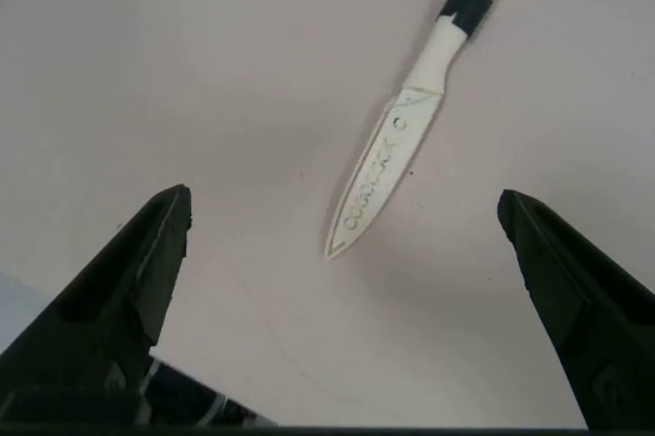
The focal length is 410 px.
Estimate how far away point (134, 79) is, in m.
0.259
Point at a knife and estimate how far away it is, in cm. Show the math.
Position in the image: (409, 111)
Endpoints: (385, 107), (426, 128)
Span in pixels = √((426 - 385)² + (128 - 107)²) = 46 px
Physical span ≈ 2.7 cm
Depth = focal length × physical span / span in pixels = 410 × 2.7 / 46 = 24.1 cm
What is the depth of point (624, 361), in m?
0.075
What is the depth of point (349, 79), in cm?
25.1
